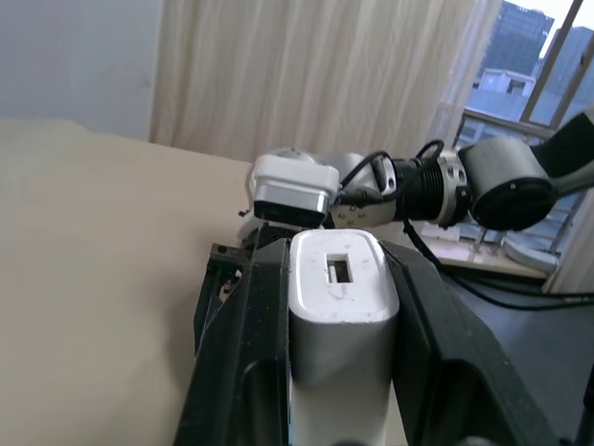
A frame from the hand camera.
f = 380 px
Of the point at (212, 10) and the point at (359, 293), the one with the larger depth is the point at (212, 10).
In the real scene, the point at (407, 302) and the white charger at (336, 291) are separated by 0.014m, point to point.
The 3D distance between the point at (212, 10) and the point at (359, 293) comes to 1.479m.
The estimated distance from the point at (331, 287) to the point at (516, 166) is 0.289m.
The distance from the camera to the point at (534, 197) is 0.304m.
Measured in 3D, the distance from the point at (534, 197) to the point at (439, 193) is 0.075m.
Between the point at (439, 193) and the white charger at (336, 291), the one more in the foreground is the white charger at (336, 291).
